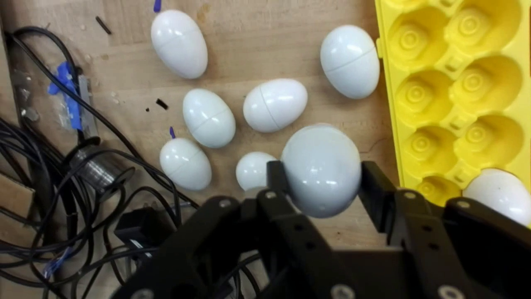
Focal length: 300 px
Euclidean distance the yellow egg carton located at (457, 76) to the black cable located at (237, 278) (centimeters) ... 29.9
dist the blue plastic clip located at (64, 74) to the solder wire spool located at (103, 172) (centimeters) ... 11.6
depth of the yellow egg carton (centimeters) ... 23.9
